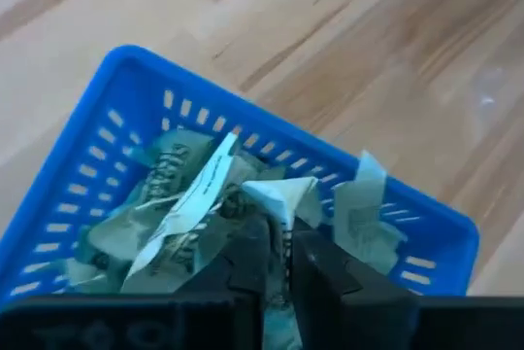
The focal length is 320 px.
Q1. which way to nudge the arm for the slotted blue plastic basket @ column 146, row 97, left or right
Answer in JSON.
A1. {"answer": "left"}

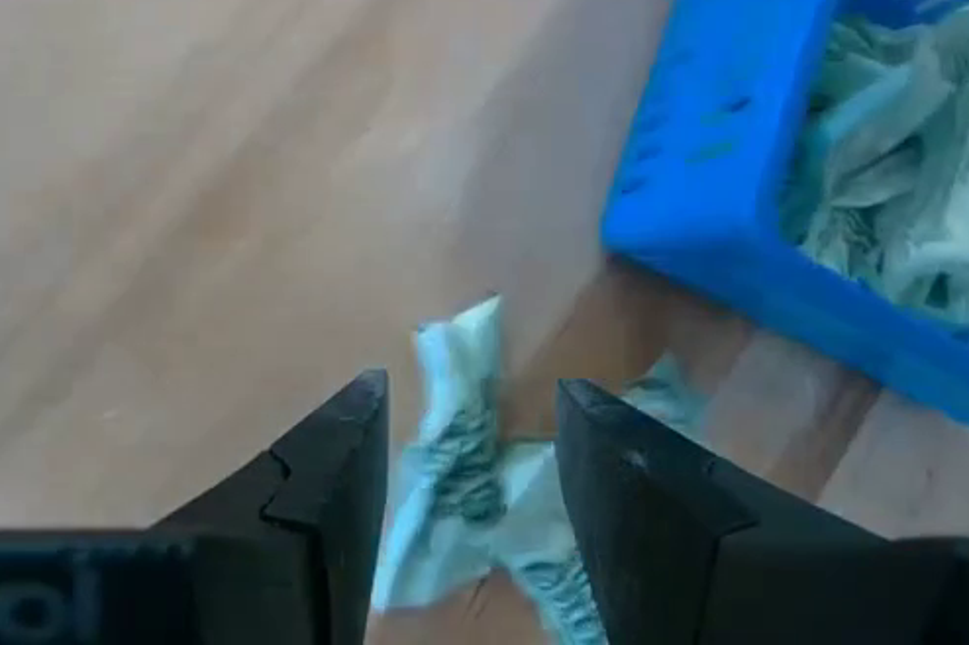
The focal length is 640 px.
Q2. which way to nudge the arm for the slotted blue plastic basket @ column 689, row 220, left or right
Answer in JSON.
A2. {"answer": "right"}

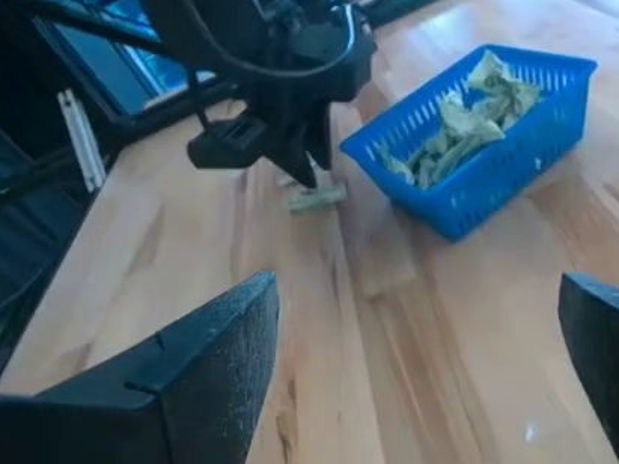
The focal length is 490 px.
Q3. which way to nudge the arm for the blue bin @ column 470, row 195, left or right
Answer in JSON.
A3. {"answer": "right"}

